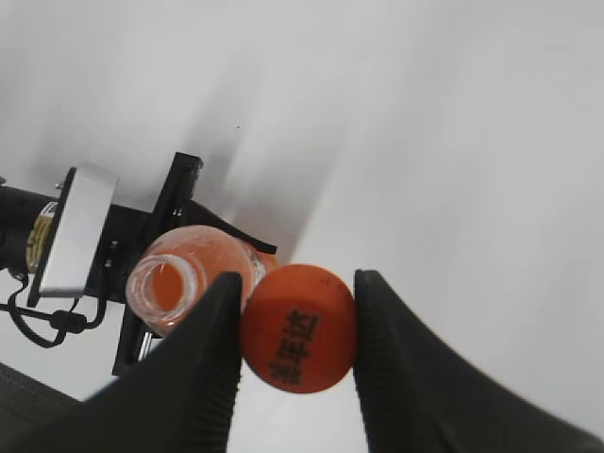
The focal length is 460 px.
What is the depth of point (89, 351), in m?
0.425
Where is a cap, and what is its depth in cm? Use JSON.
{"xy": [297, 327], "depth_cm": 10.6}
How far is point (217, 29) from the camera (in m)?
0.444
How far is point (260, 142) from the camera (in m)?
0.432
